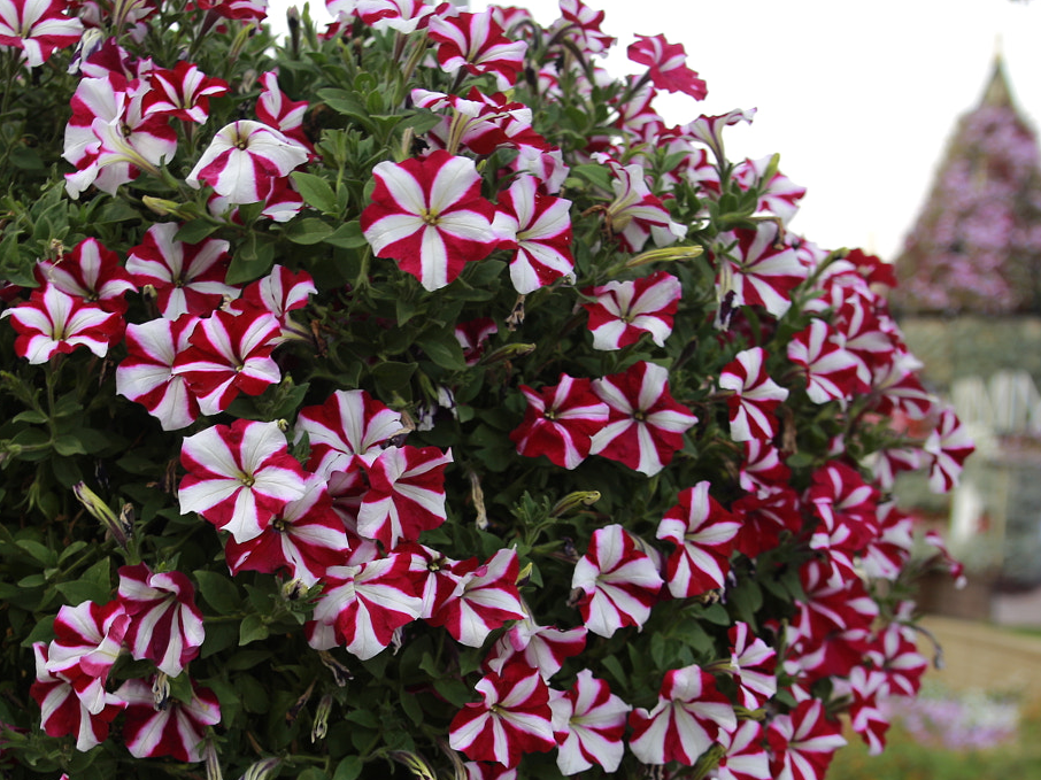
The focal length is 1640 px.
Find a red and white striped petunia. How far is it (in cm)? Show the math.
Pixel: (430, 217)
Endpoints: (371, 175), (484, 255)
Size in the image = sqrt((484 - 371)^2 + (255 - 175)^2) = 138 px
True size: about 6.5 cm
Distance from the camera = focal length * true size / size in the image = 1640 * 6.5 / 138 = 77.2 cm
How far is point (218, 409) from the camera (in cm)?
77.2
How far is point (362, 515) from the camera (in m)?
0.763
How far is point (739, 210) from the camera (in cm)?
91.8
